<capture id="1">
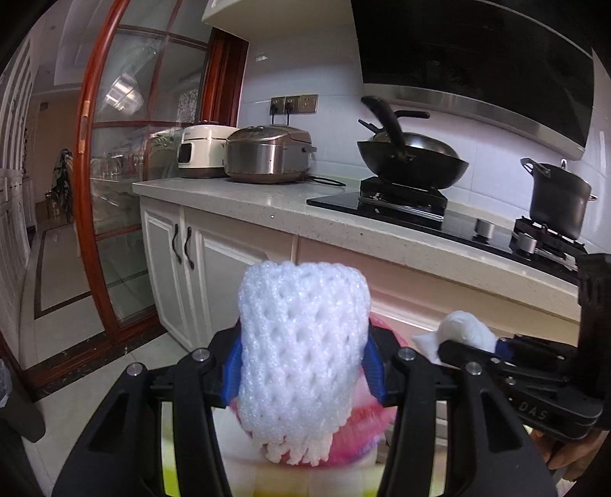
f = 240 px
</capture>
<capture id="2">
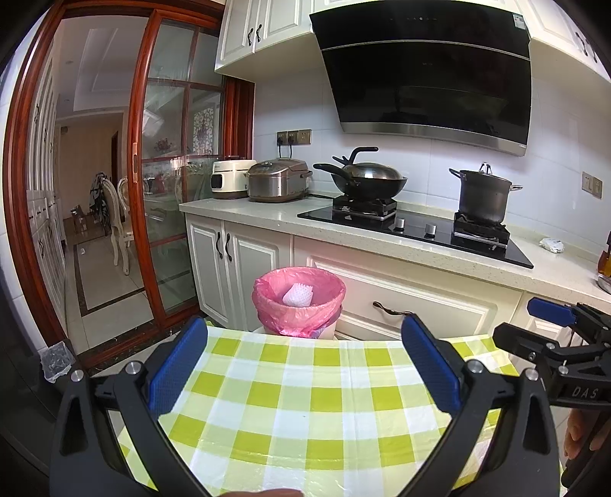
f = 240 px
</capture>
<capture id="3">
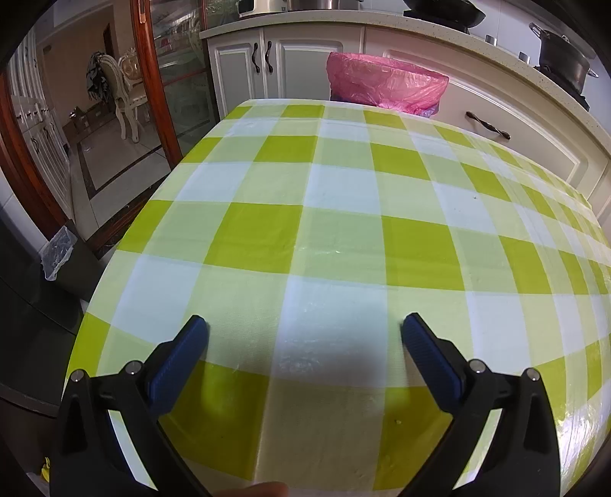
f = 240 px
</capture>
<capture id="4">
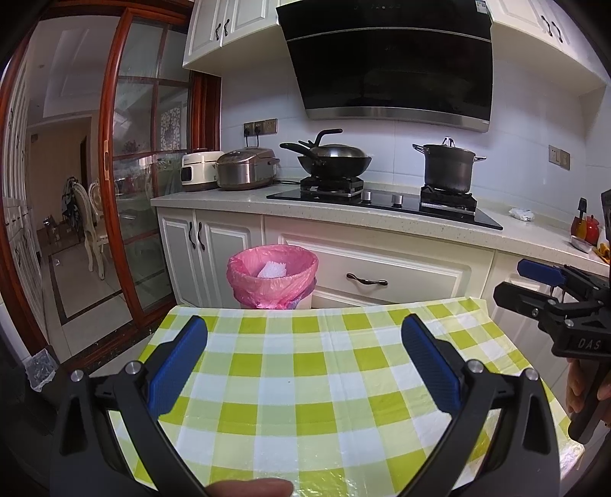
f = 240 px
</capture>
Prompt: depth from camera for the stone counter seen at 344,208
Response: 0.643 meters

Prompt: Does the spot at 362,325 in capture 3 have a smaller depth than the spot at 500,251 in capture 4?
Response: Yes

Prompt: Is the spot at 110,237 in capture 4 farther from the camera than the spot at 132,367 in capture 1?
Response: Yes

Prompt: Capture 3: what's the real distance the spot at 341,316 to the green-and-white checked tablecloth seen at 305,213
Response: 0.077 meters

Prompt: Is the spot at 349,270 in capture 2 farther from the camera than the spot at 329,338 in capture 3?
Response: Yes

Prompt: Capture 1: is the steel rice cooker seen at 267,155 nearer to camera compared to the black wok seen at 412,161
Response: No

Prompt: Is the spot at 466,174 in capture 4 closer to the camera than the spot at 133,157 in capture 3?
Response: Yes

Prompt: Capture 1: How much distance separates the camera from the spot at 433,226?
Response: 0.376 meters

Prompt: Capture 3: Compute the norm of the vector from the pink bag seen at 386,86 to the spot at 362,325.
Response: 0.372 meters

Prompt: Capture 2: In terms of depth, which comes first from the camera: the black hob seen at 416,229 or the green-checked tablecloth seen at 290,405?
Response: The green-checked tablecloth

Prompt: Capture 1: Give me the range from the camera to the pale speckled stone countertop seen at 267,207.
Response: 0.409 meters

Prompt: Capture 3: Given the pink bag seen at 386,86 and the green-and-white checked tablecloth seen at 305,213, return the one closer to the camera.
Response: The green-and-white checked tablecloth

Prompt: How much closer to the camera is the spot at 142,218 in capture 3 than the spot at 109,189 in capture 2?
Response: 1.507 meters

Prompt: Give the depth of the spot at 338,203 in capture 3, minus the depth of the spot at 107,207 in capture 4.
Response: -0.755 meters

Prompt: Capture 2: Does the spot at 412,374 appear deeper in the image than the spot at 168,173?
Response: No

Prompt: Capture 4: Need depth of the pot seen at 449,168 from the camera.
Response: 0.652 meters

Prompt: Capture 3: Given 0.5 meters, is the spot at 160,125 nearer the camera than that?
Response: No

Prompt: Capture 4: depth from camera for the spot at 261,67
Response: 1.150 meters

